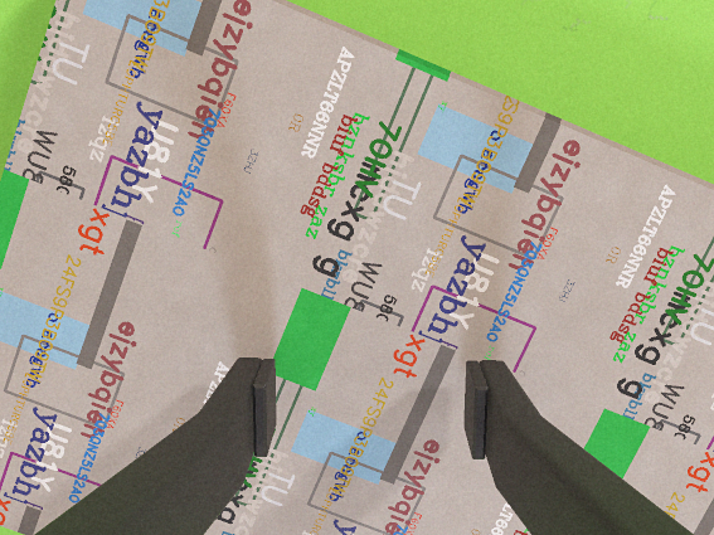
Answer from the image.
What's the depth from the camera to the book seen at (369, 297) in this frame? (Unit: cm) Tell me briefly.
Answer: Approximately 15.4 cm.
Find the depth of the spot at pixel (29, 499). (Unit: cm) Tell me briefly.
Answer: Somewhere near 16.5 cm.
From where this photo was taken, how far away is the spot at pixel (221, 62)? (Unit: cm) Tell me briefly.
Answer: It's 14.4 cm away.
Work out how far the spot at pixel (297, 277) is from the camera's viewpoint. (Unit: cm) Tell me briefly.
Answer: The camera is 15.3 cm from the spot at pixel (297, 277).
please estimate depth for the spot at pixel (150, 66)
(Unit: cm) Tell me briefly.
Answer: Roughly 14.5 cm from the viewpoint.
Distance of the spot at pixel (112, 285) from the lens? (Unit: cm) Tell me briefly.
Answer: Around 15.4 cm.
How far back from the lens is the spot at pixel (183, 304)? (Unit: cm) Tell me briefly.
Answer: Its depth is about 15.5 cm.
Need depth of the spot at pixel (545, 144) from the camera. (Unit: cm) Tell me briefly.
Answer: Estimated at 14.6 cm.
